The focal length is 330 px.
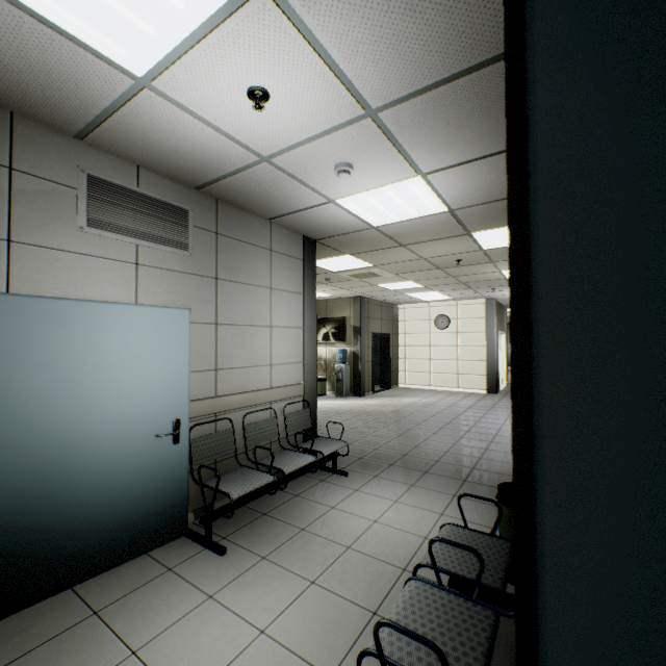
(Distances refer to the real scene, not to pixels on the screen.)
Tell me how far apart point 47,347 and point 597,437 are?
2939 millimetres

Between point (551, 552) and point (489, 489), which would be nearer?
point (551, 552)

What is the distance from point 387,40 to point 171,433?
3.08 meters

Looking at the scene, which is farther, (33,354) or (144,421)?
(144,421)

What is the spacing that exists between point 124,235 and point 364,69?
2246 mm

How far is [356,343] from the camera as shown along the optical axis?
428 inches

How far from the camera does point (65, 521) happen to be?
232 centimetres

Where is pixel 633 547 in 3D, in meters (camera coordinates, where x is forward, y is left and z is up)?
(0.24, -0.22, -0.16)

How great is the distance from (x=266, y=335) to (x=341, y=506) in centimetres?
213

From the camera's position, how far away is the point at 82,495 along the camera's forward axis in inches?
94.4

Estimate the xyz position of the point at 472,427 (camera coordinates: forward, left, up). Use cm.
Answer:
(689, -290, -195)

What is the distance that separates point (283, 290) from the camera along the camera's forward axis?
4.44m

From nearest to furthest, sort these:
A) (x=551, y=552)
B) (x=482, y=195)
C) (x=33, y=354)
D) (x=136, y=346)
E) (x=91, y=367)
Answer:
(x=551, y=552) < (x=33, y=354) < (x=91, y=367) < (x=136, y=346) < (x=482, y=195)

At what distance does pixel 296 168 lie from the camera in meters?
2.95

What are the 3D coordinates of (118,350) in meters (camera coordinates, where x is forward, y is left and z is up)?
(2.59, 1.67, -0.13)

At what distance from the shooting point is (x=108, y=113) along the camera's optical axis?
2.27m

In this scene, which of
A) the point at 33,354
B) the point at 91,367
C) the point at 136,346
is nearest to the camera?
the point at 33,354

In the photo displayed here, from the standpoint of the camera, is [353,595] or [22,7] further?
[353,595]

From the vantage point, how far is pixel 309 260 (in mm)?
4867

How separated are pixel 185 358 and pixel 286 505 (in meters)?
1.91

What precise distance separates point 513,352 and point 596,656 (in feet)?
0.79

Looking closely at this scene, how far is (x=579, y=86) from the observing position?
10.5 inches

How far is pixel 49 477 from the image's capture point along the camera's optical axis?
7.40 ft
